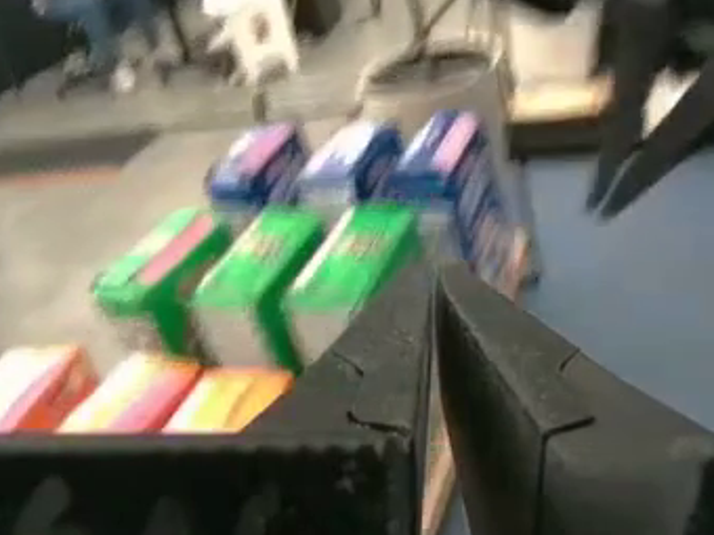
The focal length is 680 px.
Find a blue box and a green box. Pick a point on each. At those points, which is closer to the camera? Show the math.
Blue box: pixel (253, 177), depth ~ 43.2 cm
Green box: pixel (240, 294), depth ~ 31.2 cm
Depths: 31.2 < 43.2
Answer: green box
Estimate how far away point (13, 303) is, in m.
2.404
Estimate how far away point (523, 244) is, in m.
0.501
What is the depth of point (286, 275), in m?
0.326
